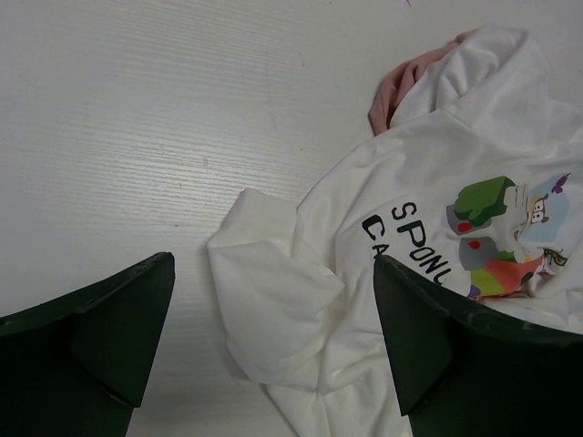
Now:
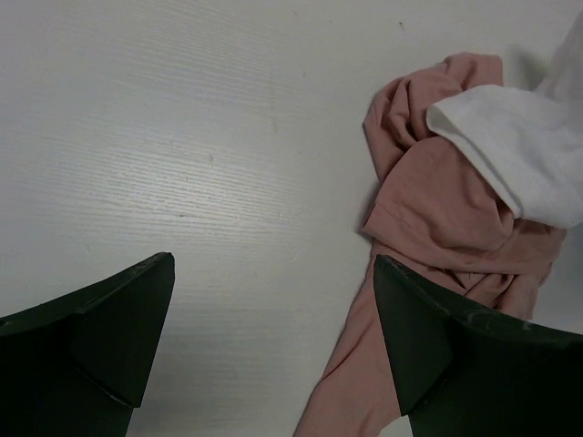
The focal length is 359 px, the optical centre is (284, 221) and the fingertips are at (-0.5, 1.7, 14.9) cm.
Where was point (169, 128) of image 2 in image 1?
[159, 132]
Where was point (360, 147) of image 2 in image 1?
[366, 140]
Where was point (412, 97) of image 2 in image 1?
[419, 84]
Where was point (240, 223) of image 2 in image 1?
[239, 229]
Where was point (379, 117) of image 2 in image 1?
[386, 106]
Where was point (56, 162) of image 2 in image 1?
[37, 176]
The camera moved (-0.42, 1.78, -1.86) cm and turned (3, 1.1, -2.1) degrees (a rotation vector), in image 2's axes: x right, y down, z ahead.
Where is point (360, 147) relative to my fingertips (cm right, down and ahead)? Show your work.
Match in image 1: (366, 140)
Lens distortion: small
Without the rotation = (366, 140) rotated by (-3, -1.1, 2.1) degrees = (361, 163)
Disparity in y = 163 - 147 = 16 px
Pixels from centre = 163 - 221 = -58 px
Depth = (focal length × move down - pixels from centre × move ahead) / disparity = (359 × 1.78 - (-58) × (-1.86)) / 16 = (639.02 - 107.88) / 16 = 531.14 / 16 = 33.2 cm
Right of the camera = (x - centre x) × depth / focal length = (360 - 284) × 33.2 / 359 = 7.0 cm
Down from the camera = (y - centre y) × depth / focal length = (147 - 221) × 33.2 / 359 = -6.8 cm
Offset = (right, down, depth) - fingertips = (7.0, -6.8, 33.2) - (-0.5, 1.7, 14.9) = (7.5, -8.5, 18.3) cm
If I closed now, would that point be between the fingertips? no
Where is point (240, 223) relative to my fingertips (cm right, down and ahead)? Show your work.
Match in image 1: (239, 229)
Lens distortion: small
Without the rotation = (239, 229) rotated by (-3, -1.1, 2.1) degrees = (231, 246)
Disparity in y = 246 - 223 = 23 px
Pixels from centre = 246 - 221 = 25 px
Depth = (focal length × move down - pixels from centre × move ahead) / disparity = (359 × 1.78 - 25 × (-1.86)) / 23 = (639.02 - (-46.5)) / 23 = 685.52 / 23 = 29.8 cm
Right of the camera = (x - centre x) × depth / focal length = (240 - 284) × 29.8 / 359 = -3.7 cm
Down from the camera = (y - centre y) × depth / focal length = (223 - 221) × 29.8 / 359 = 0.2 cm
Offset = (right, down, depth) - fingertips = (-3.7, 0.2, 29.8) - (-0.5, 1.7, 14.9) = (-3.2, -1.5, 14.9) cm
If I closed now, would that point be between the fingertips? no
